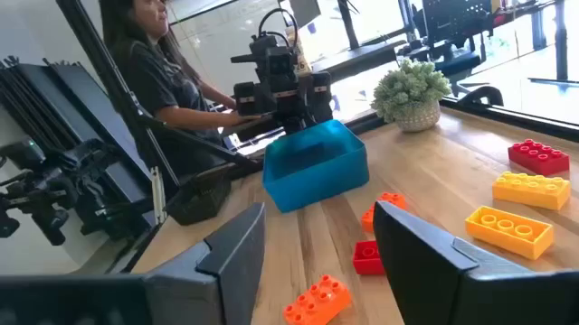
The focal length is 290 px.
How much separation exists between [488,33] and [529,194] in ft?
9.595

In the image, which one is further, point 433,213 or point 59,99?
point 59,99

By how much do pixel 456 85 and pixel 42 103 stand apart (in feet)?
12.543

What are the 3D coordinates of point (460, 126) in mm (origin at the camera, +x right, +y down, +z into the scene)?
(330, -74, 587)

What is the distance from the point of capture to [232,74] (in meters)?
3.371

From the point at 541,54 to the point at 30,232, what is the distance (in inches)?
202.62

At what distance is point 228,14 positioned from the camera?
3168 mm

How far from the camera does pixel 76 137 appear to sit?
241.8cm

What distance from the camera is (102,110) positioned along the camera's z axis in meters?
2.820

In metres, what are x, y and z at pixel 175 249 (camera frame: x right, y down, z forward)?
(-0.222, 0.158, 0.536)

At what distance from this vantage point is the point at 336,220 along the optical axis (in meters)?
0.441

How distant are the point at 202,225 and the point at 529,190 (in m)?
0.528

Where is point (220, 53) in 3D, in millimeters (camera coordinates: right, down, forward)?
(-852, -1241, 3297)

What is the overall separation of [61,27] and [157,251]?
331.0cm

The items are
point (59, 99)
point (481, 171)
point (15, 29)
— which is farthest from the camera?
point (15, 29)

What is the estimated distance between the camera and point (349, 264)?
13.67 inches

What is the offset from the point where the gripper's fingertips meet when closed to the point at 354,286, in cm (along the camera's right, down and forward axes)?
(5.2, 11.4, 20.6)

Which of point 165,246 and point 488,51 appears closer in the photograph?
point 165,246

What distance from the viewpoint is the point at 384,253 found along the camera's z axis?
96 millimetres

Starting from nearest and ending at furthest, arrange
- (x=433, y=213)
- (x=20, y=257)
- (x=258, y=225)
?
(x=258, y=225)
(x=433, y=213)
(x=20, y=257)

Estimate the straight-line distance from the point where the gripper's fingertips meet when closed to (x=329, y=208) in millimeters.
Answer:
377

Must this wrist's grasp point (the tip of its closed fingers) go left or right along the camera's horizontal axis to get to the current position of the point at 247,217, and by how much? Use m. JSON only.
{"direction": "left", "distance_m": 0.025}

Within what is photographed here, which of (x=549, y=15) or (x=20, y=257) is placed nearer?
(x=20, y=257)

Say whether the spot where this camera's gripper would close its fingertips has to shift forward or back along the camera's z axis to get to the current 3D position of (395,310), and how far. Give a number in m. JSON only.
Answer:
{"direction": "forward", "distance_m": 0.164}

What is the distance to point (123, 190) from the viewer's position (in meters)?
2.547

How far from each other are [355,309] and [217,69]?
3.435 meters

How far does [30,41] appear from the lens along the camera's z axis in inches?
105.73
